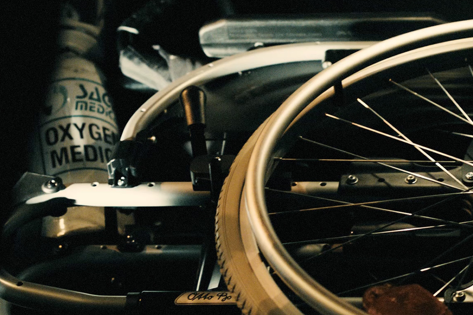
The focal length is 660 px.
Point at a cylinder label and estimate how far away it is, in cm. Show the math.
Location: (77, 127)
Opposite edges: (72, 170), (83, 79)
Size in pixels = sqrt((83 - 72)^2 + (170 - 79)^2) = 92 px
Actual size ≈ 13.7 cm
Depth = focal length * actual size / size in pixels = 660 * 13.7 / 92 = 98.3 cm
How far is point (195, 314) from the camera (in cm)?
65.2
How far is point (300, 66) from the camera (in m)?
0.998
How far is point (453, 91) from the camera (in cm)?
94.1
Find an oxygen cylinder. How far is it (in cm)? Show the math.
Location: (75, 132)
Opposite edges: (72, 234), (77, 28)
Size in pixels = sqrt((77 - 72)^2 + (234 - 28)^2) = 206 px
Actual size ≈ 30.6 cm
Depth = focal length * actual size / size in pixels = 660 * 30.6 / 206 = 98.0 cm
